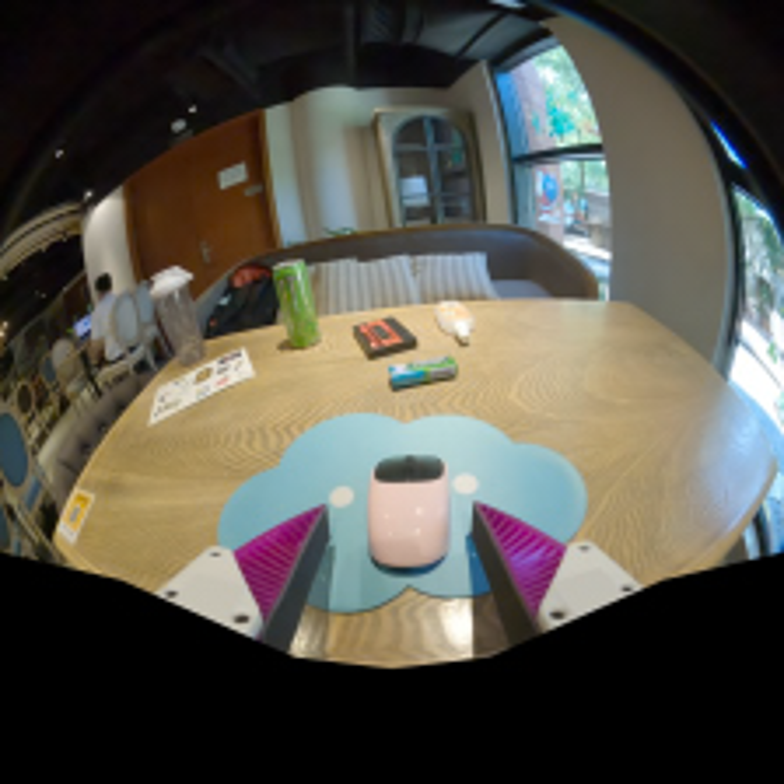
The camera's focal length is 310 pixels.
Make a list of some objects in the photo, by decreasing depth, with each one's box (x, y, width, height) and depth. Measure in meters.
1. brown leather sofa: [196, 224, 402, 102], 1.317 m
2. striped pillow: [360, 256, 60, 52], 1.223 m
3. striped pillow: [312, 259, 59, 56], 1.223 m
4. striped pillow: [413, 252, 84, 52], 1.199 m
5. white sticker sheet: [150, 346, 106, 78], 0.490 m
6. white plastic bottle: [434, 301, 38, 45], 0.489 m
7. clear plastic cup: [150, 266, 56, 102], 0.454 m
8. green can: [273, 259, 49, 91], 0.447 m
9. blue cloud-shaped mat: [217, 413, 371, 199], 0.281 m
10. pink computer mouse: [368, 455, 80, 112], 0.199 m

